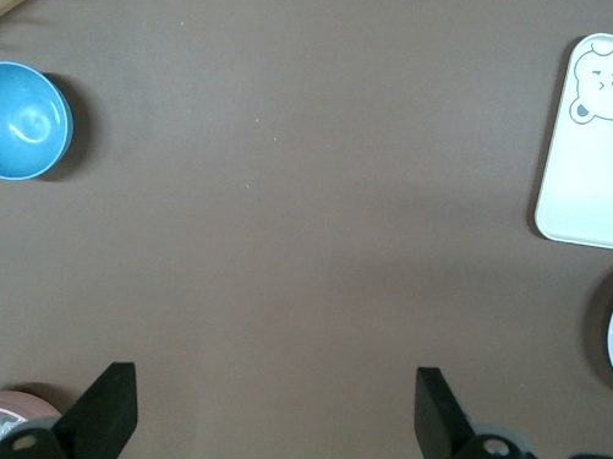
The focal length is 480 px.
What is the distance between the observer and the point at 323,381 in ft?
2.178

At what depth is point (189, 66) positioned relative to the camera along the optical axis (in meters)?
0.582

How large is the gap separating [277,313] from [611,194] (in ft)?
1.551

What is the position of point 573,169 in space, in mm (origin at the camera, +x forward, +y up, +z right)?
(615, 79, 350)

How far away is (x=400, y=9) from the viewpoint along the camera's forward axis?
57.5cm

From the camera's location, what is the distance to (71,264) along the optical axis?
2.052 feet

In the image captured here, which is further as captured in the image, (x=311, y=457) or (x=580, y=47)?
(x=311, y=457)

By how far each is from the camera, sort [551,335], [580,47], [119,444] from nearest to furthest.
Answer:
[119,444]
[580,47]
[551,335]

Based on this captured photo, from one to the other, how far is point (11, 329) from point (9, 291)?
0.053 metres

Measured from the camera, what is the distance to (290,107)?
59.4 centimetres

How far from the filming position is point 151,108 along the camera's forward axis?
1.937 ft

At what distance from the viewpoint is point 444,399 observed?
130mm

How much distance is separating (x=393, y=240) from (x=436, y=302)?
0.348ft

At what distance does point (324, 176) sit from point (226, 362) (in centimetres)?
28.7

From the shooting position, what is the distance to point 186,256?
2.057 feet

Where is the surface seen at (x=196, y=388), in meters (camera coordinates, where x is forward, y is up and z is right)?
(0.662, -0.220, -0.152)

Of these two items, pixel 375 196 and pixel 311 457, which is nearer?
pixel 375 196

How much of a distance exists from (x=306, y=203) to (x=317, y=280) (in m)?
0.105

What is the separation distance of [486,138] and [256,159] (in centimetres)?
29.8

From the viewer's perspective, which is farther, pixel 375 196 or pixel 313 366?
pixel 313 366

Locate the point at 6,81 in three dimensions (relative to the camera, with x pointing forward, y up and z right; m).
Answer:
(0.549, 0.175, -0.353)

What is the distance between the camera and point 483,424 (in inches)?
26.82

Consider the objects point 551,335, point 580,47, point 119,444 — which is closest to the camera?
point 119,444
